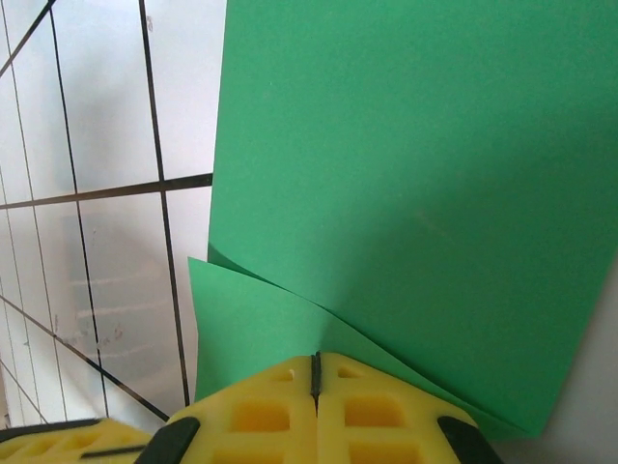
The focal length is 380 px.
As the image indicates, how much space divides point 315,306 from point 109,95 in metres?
0.14

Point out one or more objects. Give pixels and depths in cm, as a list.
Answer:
- sheet (406, 175): 7.4 cm

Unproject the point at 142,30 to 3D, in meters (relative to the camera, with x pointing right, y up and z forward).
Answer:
(-0.060, 0.074, 0.136)

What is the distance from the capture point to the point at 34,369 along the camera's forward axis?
35.8cm

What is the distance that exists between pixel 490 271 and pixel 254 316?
0.07 meters

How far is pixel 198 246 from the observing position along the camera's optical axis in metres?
0.13

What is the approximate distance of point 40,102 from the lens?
23.2cm

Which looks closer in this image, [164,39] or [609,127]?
[609,127]

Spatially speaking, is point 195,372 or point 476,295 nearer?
point 476,295

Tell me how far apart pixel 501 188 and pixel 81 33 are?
195 mm

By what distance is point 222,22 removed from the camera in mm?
105

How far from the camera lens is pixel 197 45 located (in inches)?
4.51

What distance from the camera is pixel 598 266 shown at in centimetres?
5.5

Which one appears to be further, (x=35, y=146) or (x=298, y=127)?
(x=35, y=146)

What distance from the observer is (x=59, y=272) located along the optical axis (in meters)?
0.25

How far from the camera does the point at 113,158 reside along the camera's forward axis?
16.8 cm

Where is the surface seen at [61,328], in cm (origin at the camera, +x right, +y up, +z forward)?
(-17.7, -6.6, 27.0)

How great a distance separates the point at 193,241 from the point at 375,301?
0.07m
